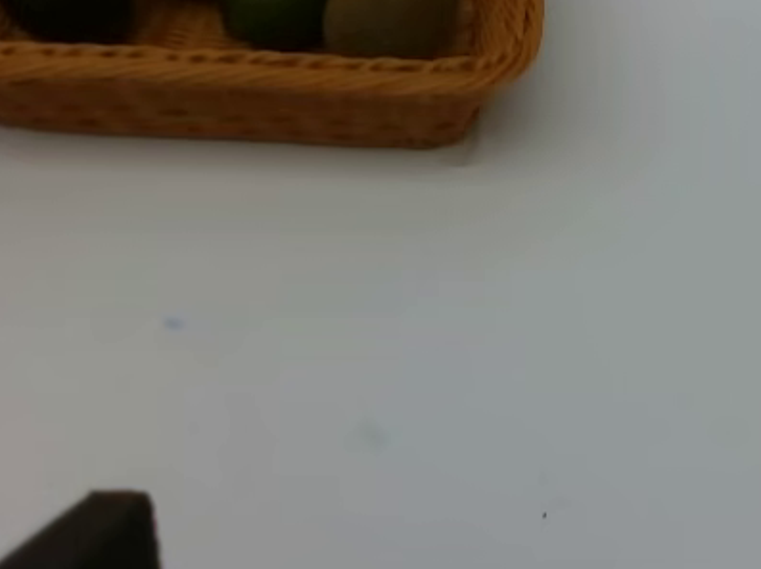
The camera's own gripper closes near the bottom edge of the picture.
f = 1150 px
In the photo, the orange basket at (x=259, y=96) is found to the left of the gripper.
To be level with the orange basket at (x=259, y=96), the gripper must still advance 0.394 metres.
